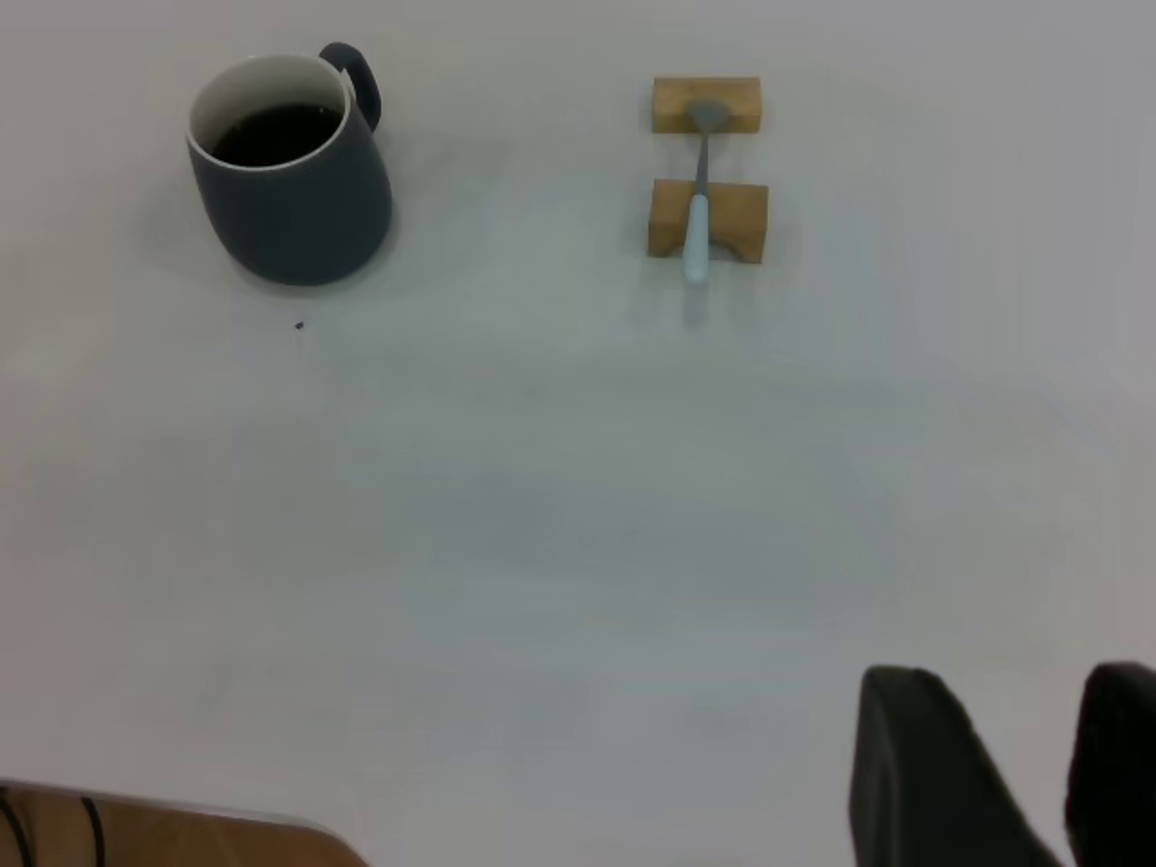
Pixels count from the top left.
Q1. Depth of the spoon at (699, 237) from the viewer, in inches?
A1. 22.4 in

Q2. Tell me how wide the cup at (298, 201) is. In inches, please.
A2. 3.6 in

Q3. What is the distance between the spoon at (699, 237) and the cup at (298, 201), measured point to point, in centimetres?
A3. 20.2 cm

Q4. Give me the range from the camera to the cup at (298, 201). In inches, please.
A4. 21.3 in

